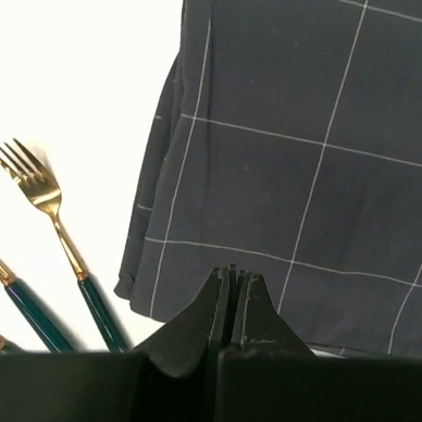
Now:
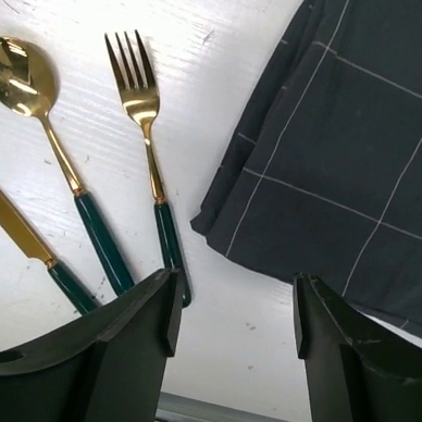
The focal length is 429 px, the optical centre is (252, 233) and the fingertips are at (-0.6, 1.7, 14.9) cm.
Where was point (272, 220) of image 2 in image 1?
[186, 276]
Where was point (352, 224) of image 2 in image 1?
[267, 268]
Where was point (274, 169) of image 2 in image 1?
[176, 231]
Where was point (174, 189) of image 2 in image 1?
[94, 263]
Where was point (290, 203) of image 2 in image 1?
[201, 258]
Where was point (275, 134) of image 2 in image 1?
[168, 201]
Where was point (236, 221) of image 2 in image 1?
[152, 284]
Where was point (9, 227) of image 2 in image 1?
out of view
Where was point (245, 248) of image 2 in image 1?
[166, 307]
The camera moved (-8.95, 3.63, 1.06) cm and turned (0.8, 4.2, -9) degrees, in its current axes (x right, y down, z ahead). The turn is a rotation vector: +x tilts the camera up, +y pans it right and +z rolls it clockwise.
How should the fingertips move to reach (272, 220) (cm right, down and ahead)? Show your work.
Same point in image 1: (186, 276)
Lens distortion: small
Corrected for the turn = (186, 276) rotated by (-0.8, -4.2, 9) degrees = (147, 269)
Parallax in x = 147 - 272 = -125 px
Pixels from centre = 147 - 252 = -105 px
Depth = (focal length * move right - pixels from centre * move ahead) / parallax = (429 * (-8.95) - (-105) * 1.06) / (-125) = (-3839.55 - (-111.3)) / (-125) = -3728.25 / (-125) = 29.8 cm
Right of the camera = (x - centre x) * depth / focal length = (272 - 252) * 29.8 / 429 = 1.4 cm
Down from the camera = (y - centre y) * depth / focal length = (220 - 233) * 29.8 / 429 = -0.9 cm
From the fingertips = (right, down, depth) - fingertips = (1.4, -0.9, 29.8) - (-0.6, 1.7, 14.9) = (2.0, -2.6, 14.9) cm
Between the fingers? no
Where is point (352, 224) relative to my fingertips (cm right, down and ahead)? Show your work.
Same point in image 1: (267, 268)
Lens distortion: small
Corrected for the turn = (267, 268) rotated by (-0.8, -4.2, 9) degrees = (230, 273)
Parallax in x = 230 - 352 = -122 px
Pixels from centre = 230 - 252 = -22 px
Depth = (focal length * move right - pixels from centre * move ahead) / parallax = (429 * (-8.95) - (-22) * 1.06) / (-122) = (-3839.55 - (-23.32)) / (-122) = -3816.23 / (-122) = 31.3 cm
Right of the camera = (x - centre x) * depth / focal length = (352 - 252) * 31.3 / 429 = 7.3 cm
Down from the camera = (y - centre y) * depth / focal length = (224 - 233) * 31.3 / 429 = -0.7 cm
From the fingertips = (right, down, depth) - fingertips = (7.3, -0.7, 31.3) - (-0.6, 1.7, 14.9) = (7.9, -2.4, 16.4) cm
Between the fingers? no
